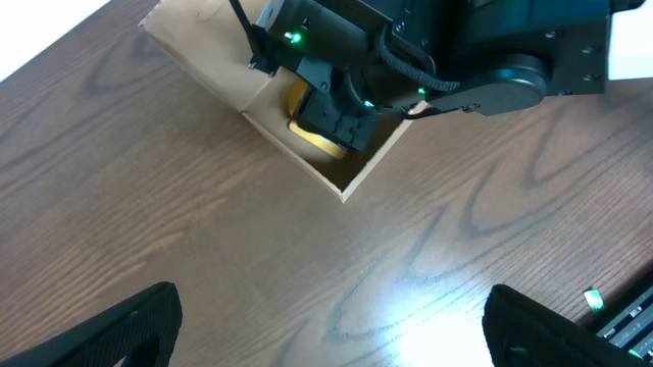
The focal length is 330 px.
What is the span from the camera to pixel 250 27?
0.850ft

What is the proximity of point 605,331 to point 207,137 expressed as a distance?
52.4 centimetres

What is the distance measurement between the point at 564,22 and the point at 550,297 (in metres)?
0.366

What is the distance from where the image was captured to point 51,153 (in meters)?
0.457

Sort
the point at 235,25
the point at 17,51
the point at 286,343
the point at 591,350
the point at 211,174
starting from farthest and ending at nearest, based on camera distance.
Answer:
the point at 17,51
the point at 211,174
the point at 286,343
the point at 235,25
the point at 591,350

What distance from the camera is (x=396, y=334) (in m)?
0.392

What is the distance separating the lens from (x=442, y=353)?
385mm

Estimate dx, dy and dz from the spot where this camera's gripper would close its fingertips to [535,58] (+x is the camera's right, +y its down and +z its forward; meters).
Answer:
(0.090, -0.088, 0.047)

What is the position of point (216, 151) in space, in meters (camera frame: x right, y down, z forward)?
(-0.150, -0.043, 0.441)

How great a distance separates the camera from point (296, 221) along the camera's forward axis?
420 millimetres

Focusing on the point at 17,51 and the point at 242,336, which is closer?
the point at 242,336

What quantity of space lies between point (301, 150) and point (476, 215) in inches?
9.15

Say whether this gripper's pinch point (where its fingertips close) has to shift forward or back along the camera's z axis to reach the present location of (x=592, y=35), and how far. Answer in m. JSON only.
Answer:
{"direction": "forward", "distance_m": 0.030}

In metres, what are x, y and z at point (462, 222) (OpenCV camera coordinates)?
(0.163, 0.048, 0.405)

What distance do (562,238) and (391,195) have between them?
210mm

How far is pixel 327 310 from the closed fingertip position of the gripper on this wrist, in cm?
32.8

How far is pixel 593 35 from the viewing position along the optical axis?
12.5 centimetres

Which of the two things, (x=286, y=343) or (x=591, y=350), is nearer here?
(x=591, y=350)

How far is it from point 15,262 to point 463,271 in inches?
22.86

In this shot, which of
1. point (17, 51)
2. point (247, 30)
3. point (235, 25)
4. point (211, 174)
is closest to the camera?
point (247, 30)

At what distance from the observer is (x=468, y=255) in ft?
1.309

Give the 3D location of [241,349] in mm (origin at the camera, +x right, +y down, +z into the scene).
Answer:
(-107, 202, 402)

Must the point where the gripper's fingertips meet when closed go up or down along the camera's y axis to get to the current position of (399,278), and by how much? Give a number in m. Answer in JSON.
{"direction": "down", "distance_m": 0.081}

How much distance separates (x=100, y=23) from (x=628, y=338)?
2.574ft

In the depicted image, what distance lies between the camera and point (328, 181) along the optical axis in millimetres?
326

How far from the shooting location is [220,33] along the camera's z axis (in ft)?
1.212
